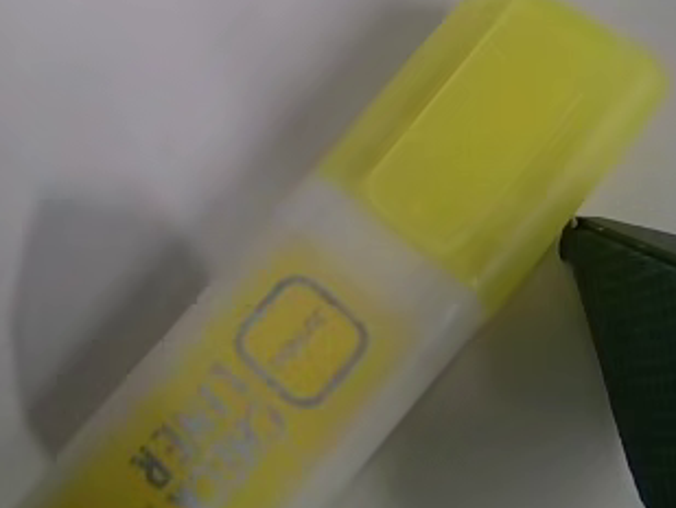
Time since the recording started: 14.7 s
How far apart are the surface at (x=173, y=108) and the yellow highlighter seen at (x=375, y=276) in real space, point to point?
3.9 cm
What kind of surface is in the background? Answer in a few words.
A plain, pale grey surface
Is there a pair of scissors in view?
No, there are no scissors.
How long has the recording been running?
The recording has been running for 14.7 seconds.
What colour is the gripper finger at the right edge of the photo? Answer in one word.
Green
